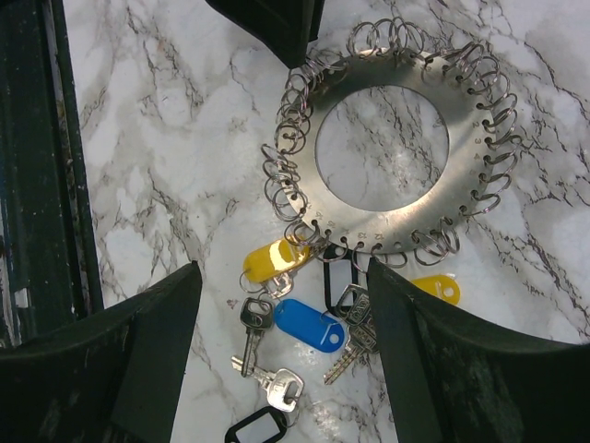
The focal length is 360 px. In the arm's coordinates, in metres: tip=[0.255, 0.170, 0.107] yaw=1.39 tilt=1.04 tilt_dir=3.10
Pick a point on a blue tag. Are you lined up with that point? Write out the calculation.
Blue tag: at (309, 325)
Going straight down, the gripper lands at: (322, 274)
Error right in the picture ≈ -0.009 m
Error up in the picture ≈ -0.033 m
Picture right, in the arm's axes = (cos(yaw), sin(yaw)) = (cos(1.39), sin(1.39)) = (0.180, 0.984)
Picture up, in the arm's axes = (-sin(yaw), cos(yaw)) = (-0.984, 0.180)
Move = error right * picture right + error up * picture up = -0.009 * (0.180, 0.984) + (-0.033) * (-0.984, 0.180) = (0.031, -0.015) m
Goal = tip + move = (0.255, 0.170) + (0.031, -0.015) = (0.286, 0.155) m
Distance to move = sqrt(0.031^2 + (-0.015)^2) = 0.034 m
Lined up (within 0.02 m)? 0.034 >= 0.02, so no
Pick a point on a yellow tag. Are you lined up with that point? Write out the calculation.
Yellow tag: at (277, 257)
Going straight down, the gripper lands at: (322, 274)
Error right in the picture ≈ -0.031 m
Error up in the picture ≈ 0.012 m
Picture right, in the arm's axes = (cos(yaw), sin(yaw)) = (cos(1.39), sin(1.39)) = (0.180, 0.984)
Picture up, in the arm's axes = (-sin(yaw), cos(yaw)) = (-0.984, 0.180)
Move = error right * picture right + error up * picture up = -0.031 * (0.180, 0.984) + 0.012 * (-0.984, 0.180) = (-0.017, -0.028) m
Goal = tip + move = (0.255, 0.170) + (-0.017, -0.028) = (0.238, 0.142) m
Distance to move = sqrt((-0.017)^2 + (-0.028)^2) = 0.033 m
Lined up (within 0.02 m)? 0.033 >= 0.02, so no
